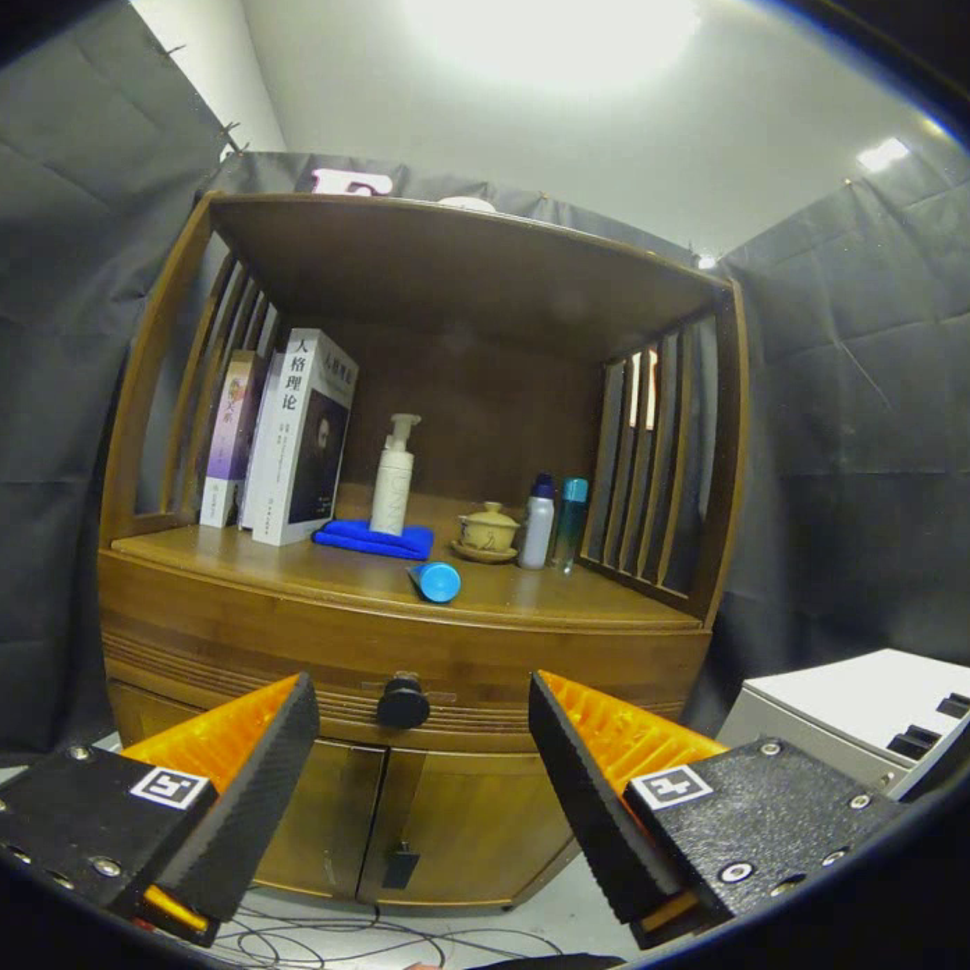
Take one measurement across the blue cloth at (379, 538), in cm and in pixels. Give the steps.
Actual size ≈ 13.6 cm
Endpoints: (318, 532), (431, 544)
Size in the image = √((431 - 318)² + (544 - 532)²) = 114 px
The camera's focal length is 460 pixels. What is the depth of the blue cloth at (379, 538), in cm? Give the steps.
Depth = focal length × actual size / size in the image = 460 × 13.6 / 114 = 54.9 cm
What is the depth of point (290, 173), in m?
1.252
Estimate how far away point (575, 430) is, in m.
0.708
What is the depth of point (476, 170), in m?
1.395
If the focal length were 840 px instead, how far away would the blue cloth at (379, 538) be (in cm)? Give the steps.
Depth = focal length × actual size / size in the image = 840 × 13.6 / 114 = 100.2 cm
